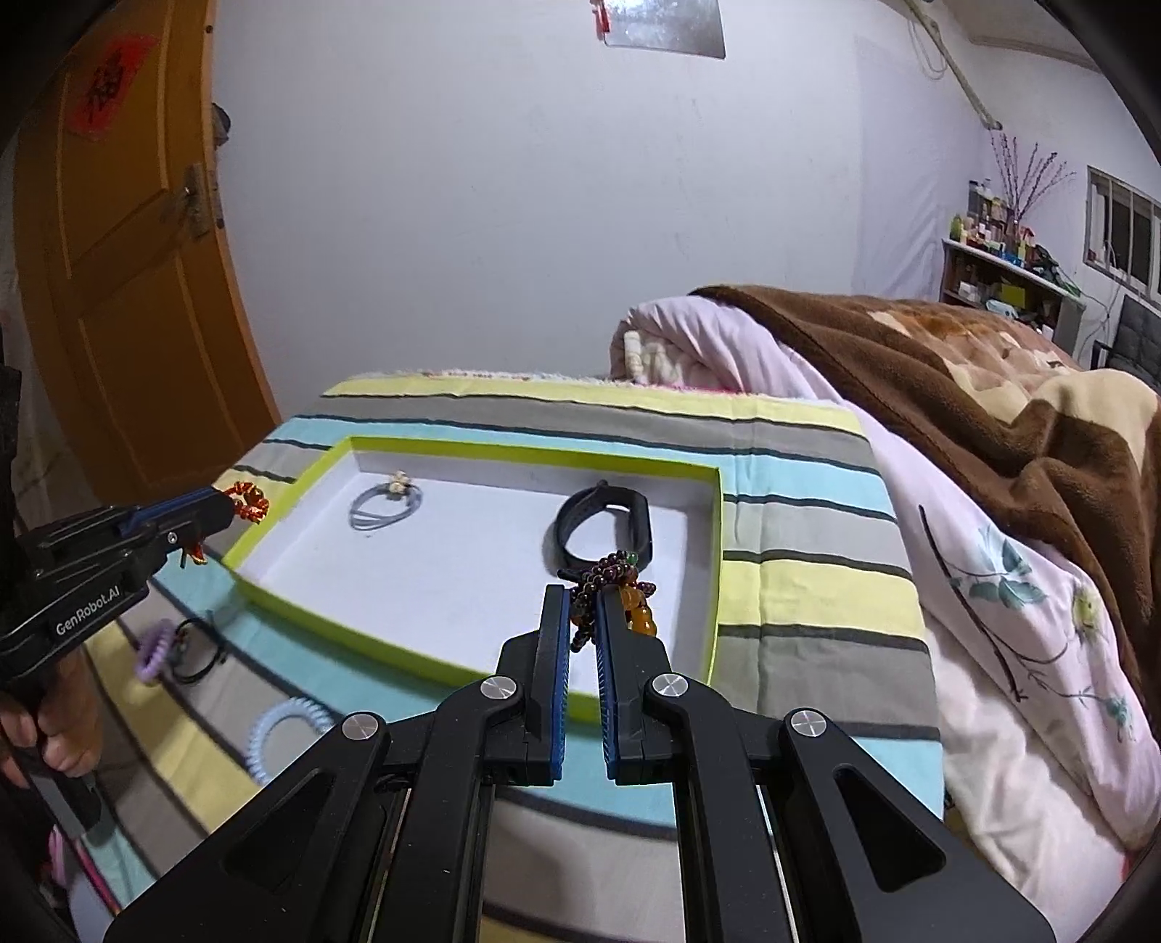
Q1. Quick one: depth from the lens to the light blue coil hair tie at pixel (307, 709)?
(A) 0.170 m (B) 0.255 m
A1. (A)

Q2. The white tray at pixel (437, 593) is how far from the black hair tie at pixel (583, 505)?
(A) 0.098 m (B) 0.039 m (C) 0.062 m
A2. (A)

